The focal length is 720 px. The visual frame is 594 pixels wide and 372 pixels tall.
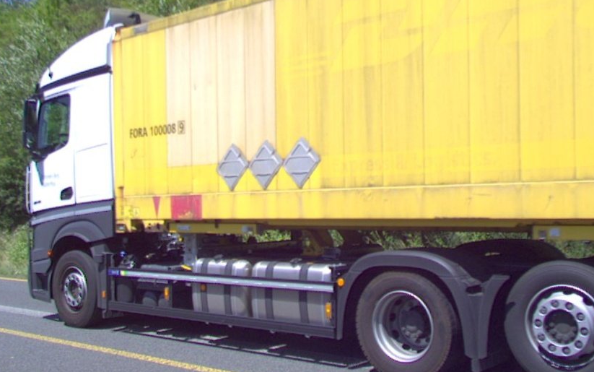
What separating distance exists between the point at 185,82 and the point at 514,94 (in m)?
3.72

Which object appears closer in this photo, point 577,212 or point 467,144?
point 577,212

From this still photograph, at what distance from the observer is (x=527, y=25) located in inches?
211

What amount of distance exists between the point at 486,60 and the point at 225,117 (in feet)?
9.30

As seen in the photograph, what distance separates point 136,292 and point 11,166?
655 inches

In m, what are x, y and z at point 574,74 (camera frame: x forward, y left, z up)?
(5.11, -1.94, 0.75)

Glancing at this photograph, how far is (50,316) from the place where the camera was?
10.2 meters

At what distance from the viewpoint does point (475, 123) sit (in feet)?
18.3

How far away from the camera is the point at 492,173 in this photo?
18.1 feet

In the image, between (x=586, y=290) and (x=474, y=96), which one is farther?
(x=474, y=96)

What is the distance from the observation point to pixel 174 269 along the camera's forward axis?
7.68 metres

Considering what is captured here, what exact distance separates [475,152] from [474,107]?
33 centimetres

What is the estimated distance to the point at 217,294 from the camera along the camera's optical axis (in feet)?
24.5

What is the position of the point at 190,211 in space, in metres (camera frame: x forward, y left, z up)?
(7.72, 1.16, -0.27)

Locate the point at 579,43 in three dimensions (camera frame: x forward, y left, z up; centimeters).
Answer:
(509, -196, 96)

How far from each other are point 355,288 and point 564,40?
260cm

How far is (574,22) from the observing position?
16.8 feet

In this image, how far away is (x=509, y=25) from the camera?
5.44 meters

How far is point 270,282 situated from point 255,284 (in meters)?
0.20

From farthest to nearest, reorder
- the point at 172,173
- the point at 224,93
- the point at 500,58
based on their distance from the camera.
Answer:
the point at 172,173, the point at 224,93, the point at 500,58

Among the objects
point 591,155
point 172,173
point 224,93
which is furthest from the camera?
point 172,173

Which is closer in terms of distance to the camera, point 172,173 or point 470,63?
point 470,63

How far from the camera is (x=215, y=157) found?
24.3ft
